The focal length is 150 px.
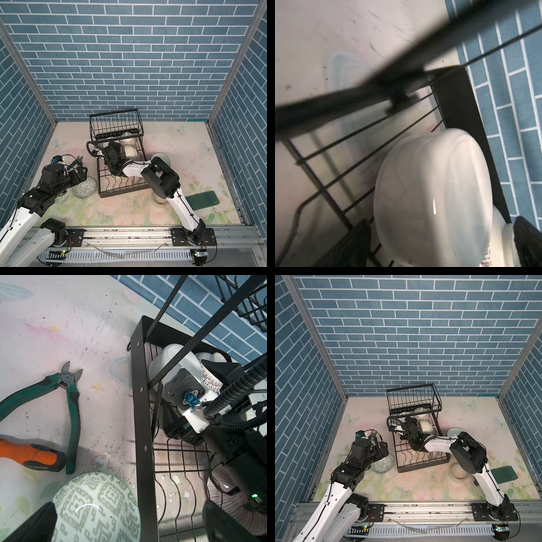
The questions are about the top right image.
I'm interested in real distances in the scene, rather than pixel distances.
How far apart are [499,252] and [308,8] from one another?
0.869 feet

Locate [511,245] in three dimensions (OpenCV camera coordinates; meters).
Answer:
(0.108, 0.112, 0.136)

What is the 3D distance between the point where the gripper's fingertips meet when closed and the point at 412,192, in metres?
0.03

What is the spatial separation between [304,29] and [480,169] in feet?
0.55

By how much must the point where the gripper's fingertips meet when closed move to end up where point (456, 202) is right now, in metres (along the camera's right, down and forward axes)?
(0.012, -0.013, 0.000)

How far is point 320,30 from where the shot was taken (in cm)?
13.8

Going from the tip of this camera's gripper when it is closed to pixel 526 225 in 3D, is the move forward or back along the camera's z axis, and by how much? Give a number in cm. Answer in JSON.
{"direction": "back", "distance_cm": 2.1}

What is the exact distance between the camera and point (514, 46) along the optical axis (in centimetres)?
29.4

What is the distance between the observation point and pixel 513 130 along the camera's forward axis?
1.058ft

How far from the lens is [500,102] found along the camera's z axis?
1.084 feet

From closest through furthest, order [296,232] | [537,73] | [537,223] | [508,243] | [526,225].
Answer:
[526,225] → [296,232] → [508,243] → [537,73] → [537,223]

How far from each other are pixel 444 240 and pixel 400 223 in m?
0.03

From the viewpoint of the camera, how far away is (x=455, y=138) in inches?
4.11

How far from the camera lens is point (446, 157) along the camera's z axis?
0.09m

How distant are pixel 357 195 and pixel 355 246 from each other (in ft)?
0.16

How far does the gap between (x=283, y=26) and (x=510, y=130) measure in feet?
1.28

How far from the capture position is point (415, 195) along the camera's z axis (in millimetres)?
89

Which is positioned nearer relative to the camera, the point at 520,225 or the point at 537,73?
the point at 520,225

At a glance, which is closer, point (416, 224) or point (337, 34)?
point (416, 224)

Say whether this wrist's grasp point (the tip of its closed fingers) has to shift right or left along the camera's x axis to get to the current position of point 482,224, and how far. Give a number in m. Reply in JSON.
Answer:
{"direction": "right", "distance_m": 0.039}

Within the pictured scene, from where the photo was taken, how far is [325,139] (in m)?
0.12

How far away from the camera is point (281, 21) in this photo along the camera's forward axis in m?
0.12

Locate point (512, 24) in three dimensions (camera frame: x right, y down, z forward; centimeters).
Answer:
(22.2, -21.9, 29.1)

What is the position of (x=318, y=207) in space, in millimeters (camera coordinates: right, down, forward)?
(-57, 46, 112)

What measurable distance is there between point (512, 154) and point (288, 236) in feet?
1.31

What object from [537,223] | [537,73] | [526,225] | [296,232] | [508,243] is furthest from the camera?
[537,223]

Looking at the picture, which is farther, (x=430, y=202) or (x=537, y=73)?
(x=537, y=73)
